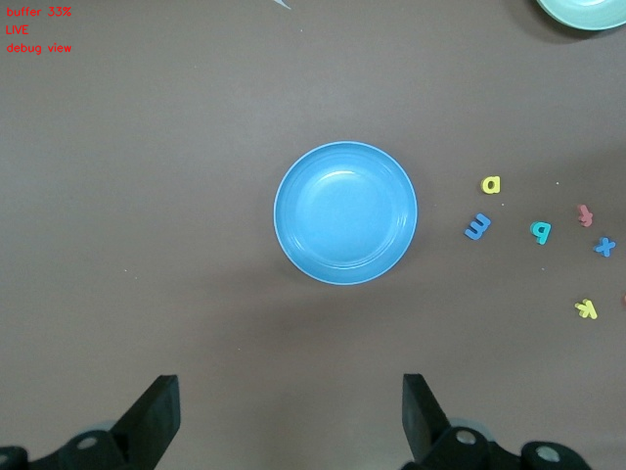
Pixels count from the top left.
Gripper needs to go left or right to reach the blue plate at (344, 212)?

I'd say right.

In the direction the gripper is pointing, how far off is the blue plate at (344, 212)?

0.380 metres more.

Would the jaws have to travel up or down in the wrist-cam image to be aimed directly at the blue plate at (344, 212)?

Up, as the camera sees it.

